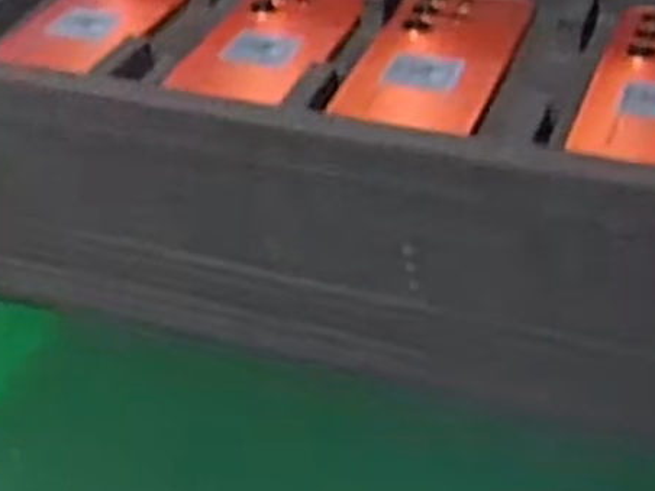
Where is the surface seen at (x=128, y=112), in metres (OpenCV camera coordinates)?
(-0.110, -0.074, 0.607)

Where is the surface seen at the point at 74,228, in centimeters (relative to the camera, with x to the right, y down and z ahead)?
(-14.9, -1.0, 64.5)

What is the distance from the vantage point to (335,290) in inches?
23.30

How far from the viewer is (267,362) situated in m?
0.615

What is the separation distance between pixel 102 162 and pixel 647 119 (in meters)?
0.293

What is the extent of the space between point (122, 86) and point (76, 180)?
65 mm

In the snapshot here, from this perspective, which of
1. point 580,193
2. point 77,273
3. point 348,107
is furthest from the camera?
point 77,273

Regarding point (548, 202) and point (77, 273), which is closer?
point (548, 202)

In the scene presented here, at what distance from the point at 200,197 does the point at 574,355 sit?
0.702 ft

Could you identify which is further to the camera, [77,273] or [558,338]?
[77,273]

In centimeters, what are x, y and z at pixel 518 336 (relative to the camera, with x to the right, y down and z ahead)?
(9.5, 4.6, 56.2)

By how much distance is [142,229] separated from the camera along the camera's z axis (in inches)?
24.82

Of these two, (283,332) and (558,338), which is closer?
(558,338)

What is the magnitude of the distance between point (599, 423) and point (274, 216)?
7.67 inches

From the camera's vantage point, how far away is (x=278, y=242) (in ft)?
1.955

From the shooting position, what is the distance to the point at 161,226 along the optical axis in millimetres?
625

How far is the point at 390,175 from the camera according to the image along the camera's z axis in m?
0.567

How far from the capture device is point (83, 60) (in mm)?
622

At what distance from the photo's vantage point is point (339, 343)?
60.0 cm

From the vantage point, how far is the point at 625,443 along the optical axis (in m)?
0.555

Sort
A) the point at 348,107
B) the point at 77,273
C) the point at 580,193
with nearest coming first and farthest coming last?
the point at 580,193, the point at 348,107, the point at 77,273

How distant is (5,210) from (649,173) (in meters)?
0.367

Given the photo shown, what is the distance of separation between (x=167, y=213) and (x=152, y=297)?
2.20 inches
